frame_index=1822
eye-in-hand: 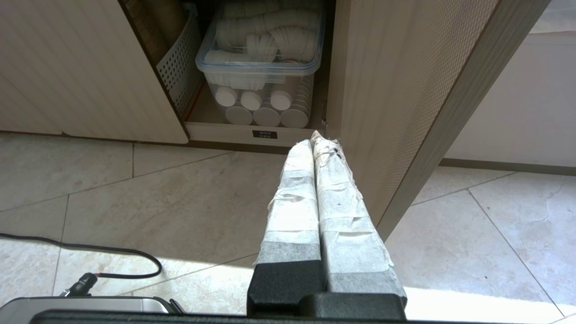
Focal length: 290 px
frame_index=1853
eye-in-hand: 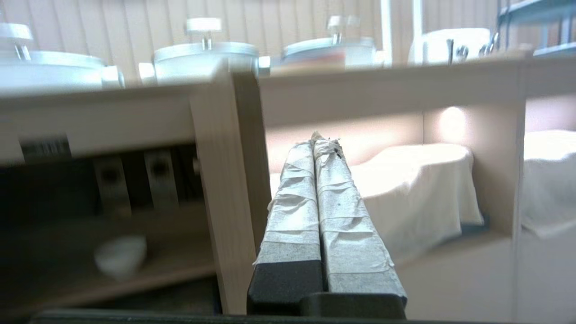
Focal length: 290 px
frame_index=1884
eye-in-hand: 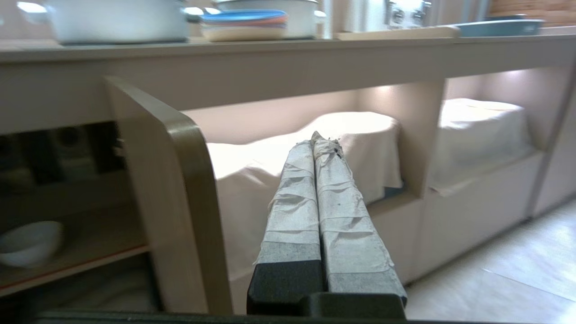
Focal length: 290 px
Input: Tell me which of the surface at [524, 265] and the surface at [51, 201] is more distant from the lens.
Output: the surface at [524, 265]
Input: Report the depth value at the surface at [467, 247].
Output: approx. 125.7cm
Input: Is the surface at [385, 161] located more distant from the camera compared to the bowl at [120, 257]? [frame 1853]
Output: yep
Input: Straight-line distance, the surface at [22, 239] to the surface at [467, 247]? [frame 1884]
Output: approx. 153.1cm
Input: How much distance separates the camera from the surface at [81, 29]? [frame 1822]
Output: approx. 58.7cm
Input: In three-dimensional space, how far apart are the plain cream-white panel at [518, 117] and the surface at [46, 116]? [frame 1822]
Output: approx. 128.9cm
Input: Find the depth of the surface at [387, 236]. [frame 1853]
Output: approx. 77.6cm
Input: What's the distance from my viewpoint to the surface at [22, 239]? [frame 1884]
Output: approx. 65.3cm
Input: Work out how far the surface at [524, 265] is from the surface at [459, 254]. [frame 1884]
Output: approx. 26.7cm
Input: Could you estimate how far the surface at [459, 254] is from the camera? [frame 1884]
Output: approx. 124.0cm
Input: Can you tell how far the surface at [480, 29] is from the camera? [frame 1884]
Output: approx. 110.1cm
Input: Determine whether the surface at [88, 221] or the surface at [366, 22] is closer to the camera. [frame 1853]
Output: the surface at [88, 221]
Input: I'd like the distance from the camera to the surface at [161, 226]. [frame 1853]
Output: approx. 93.2cm
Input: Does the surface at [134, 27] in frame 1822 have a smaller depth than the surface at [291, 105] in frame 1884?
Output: yep
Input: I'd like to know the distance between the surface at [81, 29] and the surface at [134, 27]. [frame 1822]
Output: approx. 11.7cm
